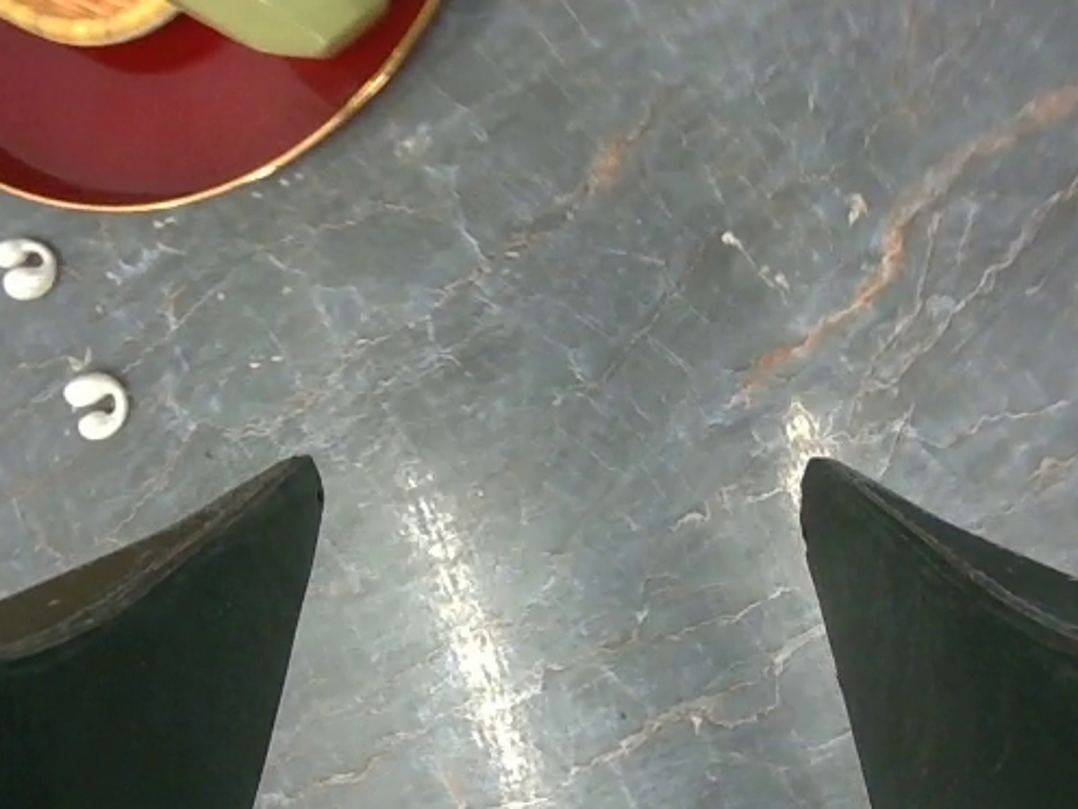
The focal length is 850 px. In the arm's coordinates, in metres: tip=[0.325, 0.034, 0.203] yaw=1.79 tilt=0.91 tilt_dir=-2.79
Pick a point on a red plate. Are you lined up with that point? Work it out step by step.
Red plate: pixel (166, 118)
Going straight down, the gripper lands at: (643, 428)
Offset right in the image ≈ -0.200 m
Offset up in the image ≈ 0.130 m
Image right, in the arm's axes = (cos(yaw), sin(yaw)) = (cos(1.79), sin(1.79)) = (-0.217, 0.976)
Image up, in the arm's axes = (-sin(yaw), cos(yaw)) = (-0.976, -0.217)
Move = offset right · image right + offset up · image up = -0.200 · (-0.217, 0.976) + 0.130 · (-0.976, -0.217) = (-0.083, -0.223) m
New position = tip + move = (0.325, 0.034) + (-0.083, -0.223) = (0.242, -0.189) m
Distance to move = √((-0.083)² + (-0.223)²) = 0.238 m
Lined up (within 0.02 m)? 0.238 ≥ 0.02, so no
